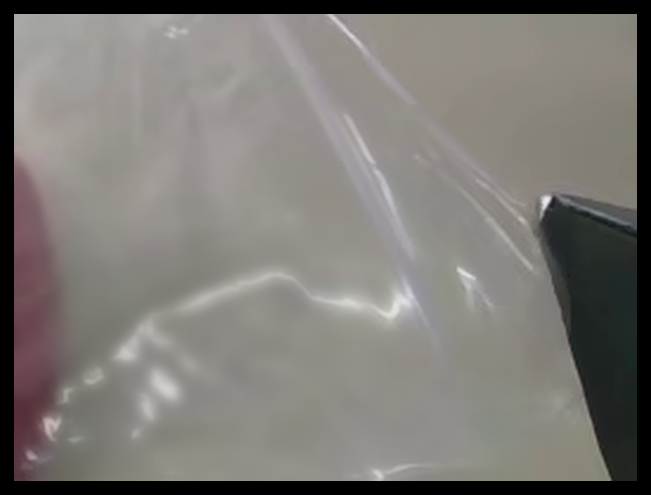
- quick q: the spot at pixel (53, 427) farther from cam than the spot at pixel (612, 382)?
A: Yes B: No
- A
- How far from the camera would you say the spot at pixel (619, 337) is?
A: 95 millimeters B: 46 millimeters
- A
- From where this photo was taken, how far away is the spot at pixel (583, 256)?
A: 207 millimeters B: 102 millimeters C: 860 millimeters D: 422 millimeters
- B
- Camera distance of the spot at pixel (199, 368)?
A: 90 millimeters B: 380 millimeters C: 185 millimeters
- C
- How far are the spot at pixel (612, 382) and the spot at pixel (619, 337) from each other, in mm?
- 5 millimeters
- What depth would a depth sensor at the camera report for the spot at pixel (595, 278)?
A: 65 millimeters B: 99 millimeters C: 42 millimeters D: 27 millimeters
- B
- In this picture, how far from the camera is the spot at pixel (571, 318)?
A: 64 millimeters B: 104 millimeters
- B
